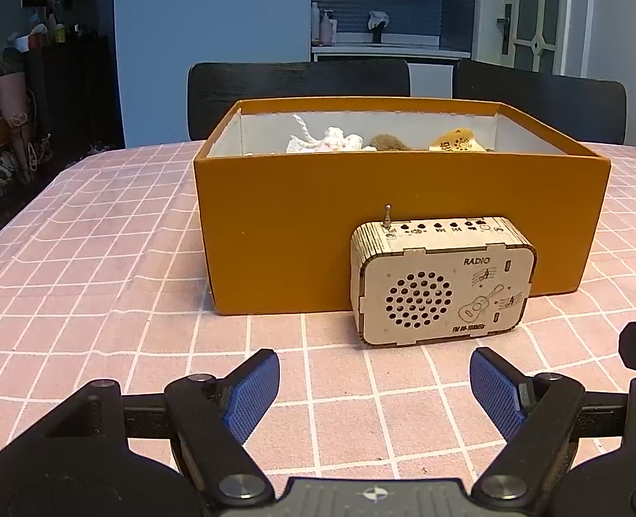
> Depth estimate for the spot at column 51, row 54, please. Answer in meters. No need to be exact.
2.39 meters
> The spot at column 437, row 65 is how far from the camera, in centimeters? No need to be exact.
197 centimeters
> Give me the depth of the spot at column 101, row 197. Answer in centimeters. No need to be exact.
53 centimeters
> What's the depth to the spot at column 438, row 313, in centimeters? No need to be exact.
27 centimeters
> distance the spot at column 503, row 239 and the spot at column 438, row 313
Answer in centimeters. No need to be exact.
6 centimeters
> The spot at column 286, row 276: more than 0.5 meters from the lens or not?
no
